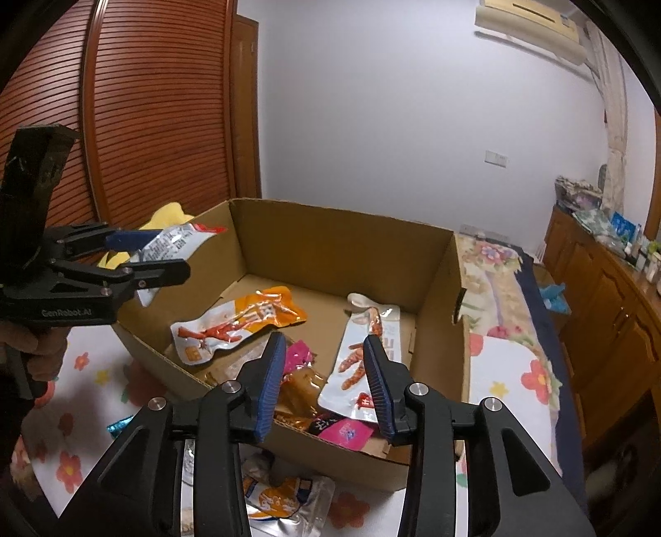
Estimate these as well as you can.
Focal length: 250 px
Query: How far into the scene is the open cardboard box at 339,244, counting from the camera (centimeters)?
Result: 30.5 cm
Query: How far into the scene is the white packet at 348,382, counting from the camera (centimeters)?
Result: 20.4 cm
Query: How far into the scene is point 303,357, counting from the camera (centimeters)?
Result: 22.5 cm
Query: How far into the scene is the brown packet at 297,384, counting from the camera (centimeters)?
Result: 19.4 cm
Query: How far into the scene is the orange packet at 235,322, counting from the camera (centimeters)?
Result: 27.6 cm
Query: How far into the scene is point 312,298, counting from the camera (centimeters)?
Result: 34.1 cm
